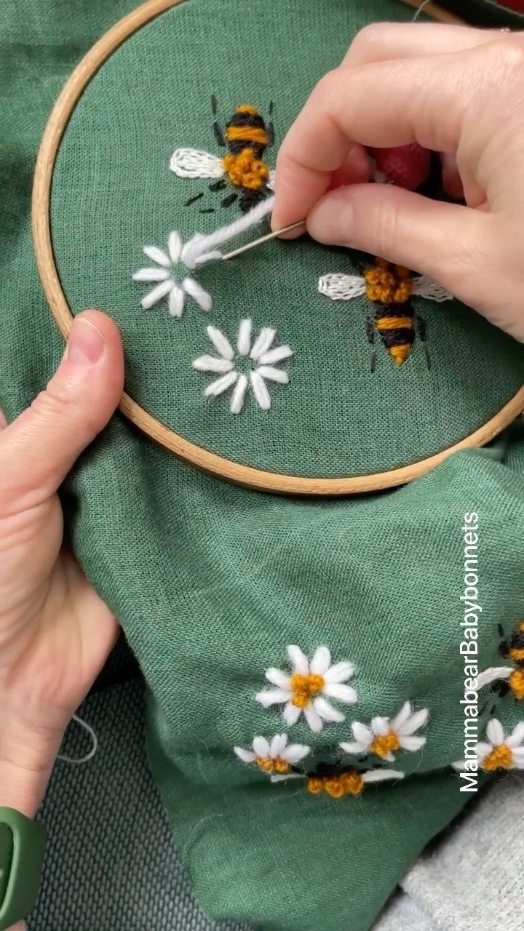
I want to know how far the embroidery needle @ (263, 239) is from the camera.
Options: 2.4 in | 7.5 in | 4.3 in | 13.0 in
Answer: 13.0 in
